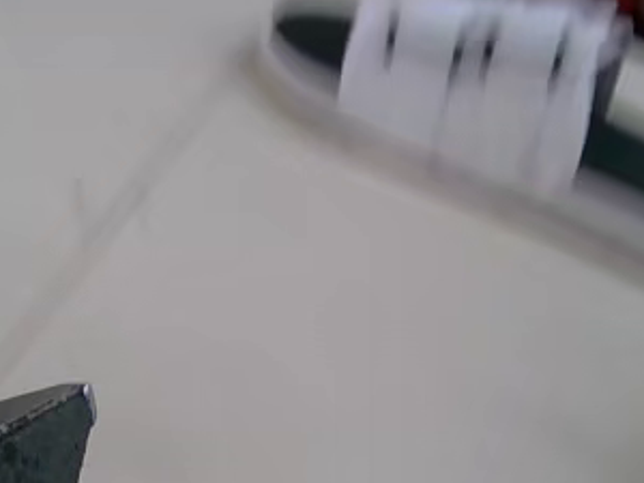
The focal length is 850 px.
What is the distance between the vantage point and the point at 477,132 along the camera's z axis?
349 millimetres

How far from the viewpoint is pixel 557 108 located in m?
0.345

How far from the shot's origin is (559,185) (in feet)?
1.150

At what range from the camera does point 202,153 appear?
33.1cm

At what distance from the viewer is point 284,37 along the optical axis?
375 mm

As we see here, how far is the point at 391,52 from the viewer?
34.9 cm

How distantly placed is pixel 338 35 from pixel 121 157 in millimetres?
124

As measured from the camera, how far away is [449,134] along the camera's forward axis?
352 millimetres

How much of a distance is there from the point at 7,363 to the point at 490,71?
0.216m

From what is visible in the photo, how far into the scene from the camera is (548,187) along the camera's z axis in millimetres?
352

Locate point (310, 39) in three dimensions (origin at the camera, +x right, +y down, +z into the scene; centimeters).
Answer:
(-0.5, -8.6, 37.9)

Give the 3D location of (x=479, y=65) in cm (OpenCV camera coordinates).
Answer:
(6.2, -6.8, 34.3)

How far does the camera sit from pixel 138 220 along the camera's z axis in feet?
0.940

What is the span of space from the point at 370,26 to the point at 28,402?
28.5 centimetres

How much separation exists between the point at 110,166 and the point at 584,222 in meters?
0.191

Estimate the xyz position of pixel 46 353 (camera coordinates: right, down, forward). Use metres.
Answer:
(-0.076, 0.031, 0.229)
